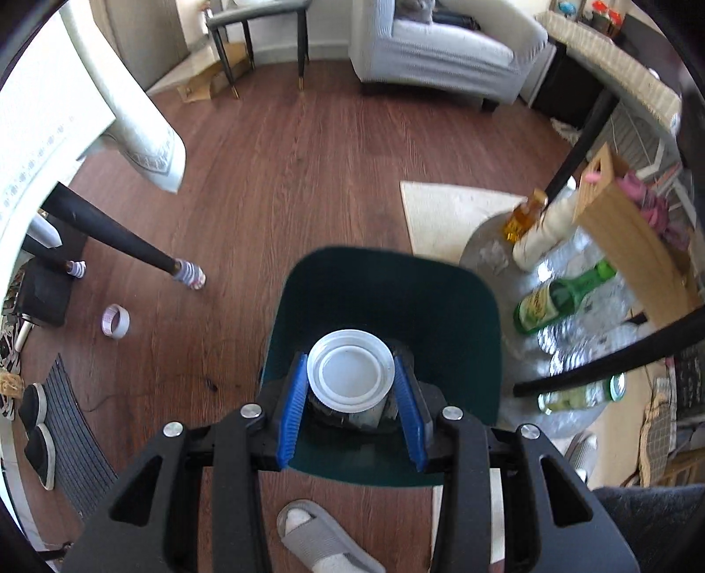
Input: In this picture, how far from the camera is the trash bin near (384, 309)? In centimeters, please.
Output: approximately 40 centimetres
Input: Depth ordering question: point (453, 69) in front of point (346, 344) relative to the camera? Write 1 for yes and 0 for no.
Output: 0
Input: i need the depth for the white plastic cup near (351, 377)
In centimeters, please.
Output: approximately 12 centimetres
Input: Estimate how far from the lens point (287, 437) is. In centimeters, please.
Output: approximately 7 centimetres
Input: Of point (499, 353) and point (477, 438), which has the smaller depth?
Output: point (477, 438)
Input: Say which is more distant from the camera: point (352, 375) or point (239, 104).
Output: point (239, 104)
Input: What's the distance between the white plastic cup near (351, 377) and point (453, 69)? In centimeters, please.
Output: approximately 107 centimetres
